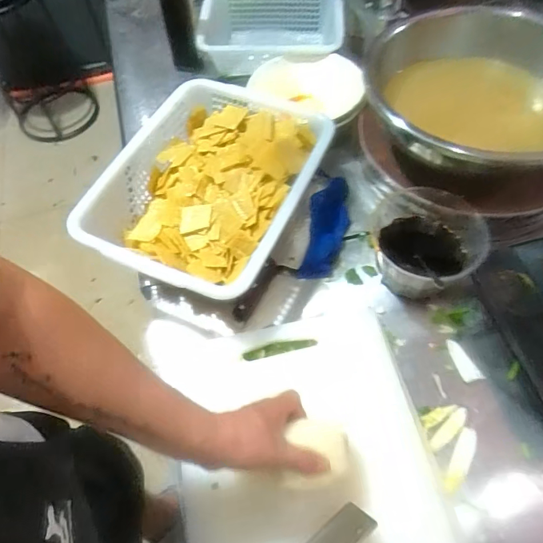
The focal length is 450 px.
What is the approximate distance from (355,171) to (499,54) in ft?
1.009

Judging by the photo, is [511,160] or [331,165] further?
[331,165]

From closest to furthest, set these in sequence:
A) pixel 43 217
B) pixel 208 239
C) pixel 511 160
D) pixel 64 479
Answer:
pixel 64 479 < pixel 511 160 < pixel 208 239 < pixel 43 217

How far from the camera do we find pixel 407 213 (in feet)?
2.345

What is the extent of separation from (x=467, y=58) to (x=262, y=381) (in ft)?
2.112

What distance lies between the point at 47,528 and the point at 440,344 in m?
0.537

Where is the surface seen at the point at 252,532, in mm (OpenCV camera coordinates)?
(-22, 304, 522)

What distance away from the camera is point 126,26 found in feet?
3.537

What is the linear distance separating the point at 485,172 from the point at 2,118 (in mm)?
2056

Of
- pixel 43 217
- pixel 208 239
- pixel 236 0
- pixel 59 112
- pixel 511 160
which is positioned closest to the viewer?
pixel 511 160

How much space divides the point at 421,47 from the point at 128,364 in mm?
703

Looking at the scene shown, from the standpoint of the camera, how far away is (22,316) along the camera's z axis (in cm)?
33.8

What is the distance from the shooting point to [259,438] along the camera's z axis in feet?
1.493

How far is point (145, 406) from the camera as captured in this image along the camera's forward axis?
40.5 cm

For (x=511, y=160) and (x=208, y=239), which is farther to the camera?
(x=208, y=239)

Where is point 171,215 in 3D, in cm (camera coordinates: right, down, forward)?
(-15.7, -8.9, 70.8)

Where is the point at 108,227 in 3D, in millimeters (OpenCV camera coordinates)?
(-256, -70, 705)

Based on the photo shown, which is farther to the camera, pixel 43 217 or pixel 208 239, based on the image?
pixel 43 217

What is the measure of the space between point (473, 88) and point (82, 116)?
5.872ft

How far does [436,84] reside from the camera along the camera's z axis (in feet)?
2.572

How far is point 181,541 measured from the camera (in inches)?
47.99

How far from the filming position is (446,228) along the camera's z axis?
2.284ft

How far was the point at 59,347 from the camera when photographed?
35.8cm
